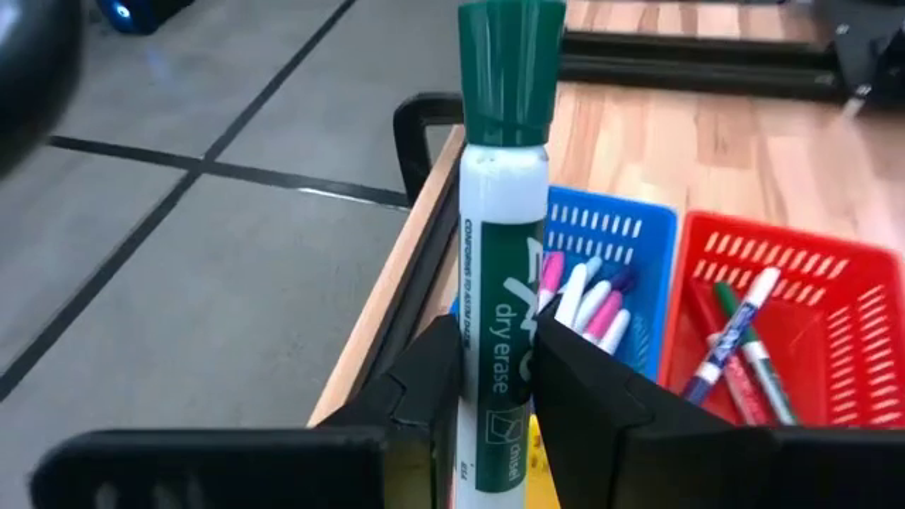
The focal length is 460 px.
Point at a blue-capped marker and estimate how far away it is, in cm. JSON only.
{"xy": [709, 373], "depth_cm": 26.3}
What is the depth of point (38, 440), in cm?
119.6
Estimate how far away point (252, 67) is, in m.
2.342
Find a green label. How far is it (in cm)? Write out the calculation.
Position in the image: (511, 245)
Edges: (479, 356), (529, 357)
Size in pixels = √((529 - 479)² + (357 - 356)²) = 50 px
Actual size ≈ 1.0 cm
Depth = focal length × actual size / size in pixels = 460 × 1.0 / 50 = 9.2 cm
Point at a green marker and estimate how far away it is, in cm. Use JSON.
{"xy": [752, 345], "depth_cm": 27.7}
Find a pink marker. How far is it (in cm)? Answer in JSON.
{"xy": [555, 266], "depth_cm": 32.4}
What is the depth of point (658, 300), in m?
0.255
